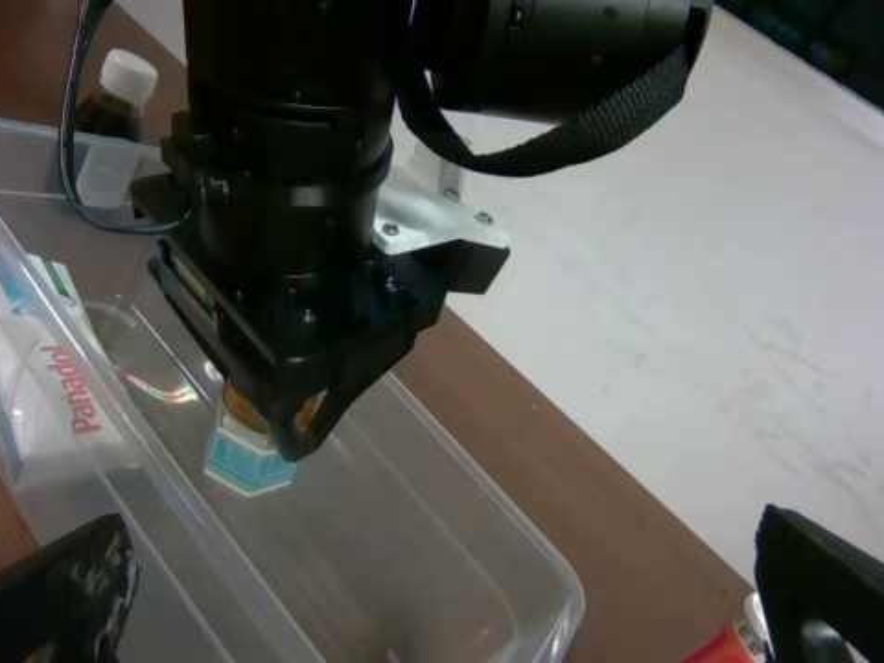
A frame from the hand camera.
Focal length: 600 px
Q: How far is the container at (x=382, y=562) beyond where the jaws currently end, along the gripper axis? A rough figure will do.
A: 16 cm
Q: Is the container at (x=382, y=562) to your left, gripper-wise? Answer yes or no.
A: yes
